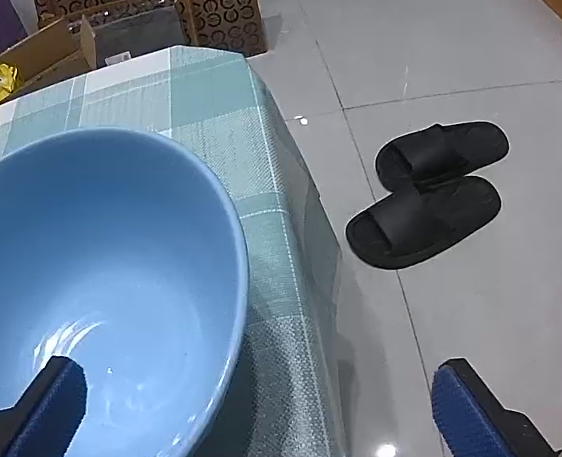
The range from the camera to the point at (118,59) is 93.9 cm.
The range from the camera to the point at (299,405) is 20.1 cm.
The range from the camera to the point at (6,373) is 20.1 cm.
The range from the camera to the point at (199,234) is 19.0 cm.
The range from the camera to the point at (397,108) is 93.7 cm.
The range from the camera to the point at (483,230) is 75.2 cm.
